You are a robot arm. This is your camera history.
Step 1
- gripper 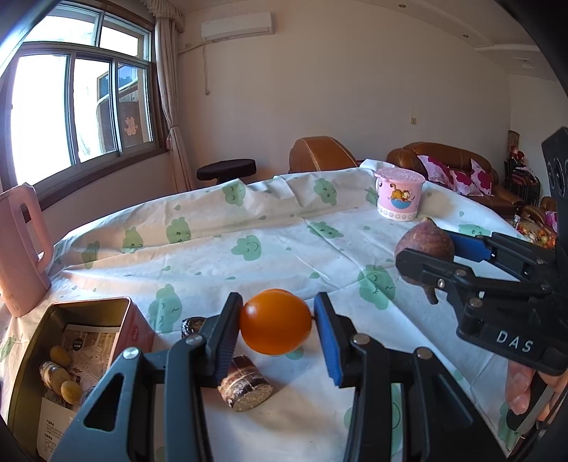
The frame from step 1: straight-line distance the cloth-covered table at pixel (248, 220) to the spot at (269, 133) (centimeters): 217.8
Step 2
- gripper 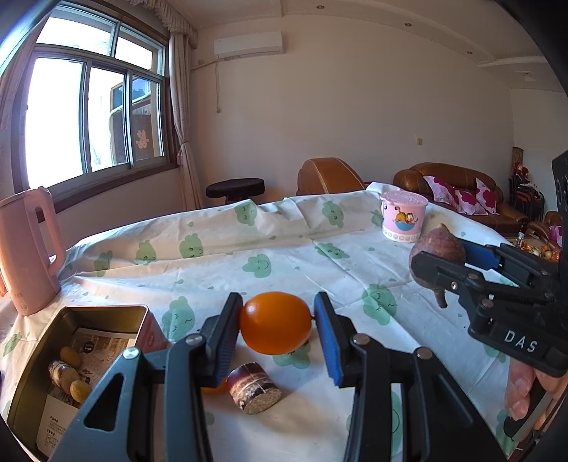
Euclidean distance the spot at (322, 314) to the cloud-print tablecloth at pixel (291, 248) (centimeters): 27.7
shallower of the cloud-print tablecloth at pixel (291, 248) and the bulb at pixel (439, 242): bulb
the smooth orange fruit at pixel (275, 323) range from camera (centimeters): 9.8
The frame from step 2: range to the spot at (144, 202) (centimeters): 154.0
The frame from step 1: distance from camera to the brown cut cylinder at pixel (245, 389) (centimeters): 11.1
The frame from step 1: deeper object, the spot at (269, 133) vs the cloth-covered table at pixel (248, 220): spot at (269, 133)
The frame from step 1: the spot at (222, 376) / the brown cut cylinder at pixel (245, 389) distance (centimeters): 5.8
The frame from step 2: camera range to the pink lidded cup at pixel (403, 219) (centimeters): 35.6
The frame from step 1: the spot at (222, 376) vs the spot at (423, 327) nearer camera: spot at (222, 376)
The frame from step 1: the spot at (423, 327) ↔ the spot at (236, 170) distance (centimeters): 197.2
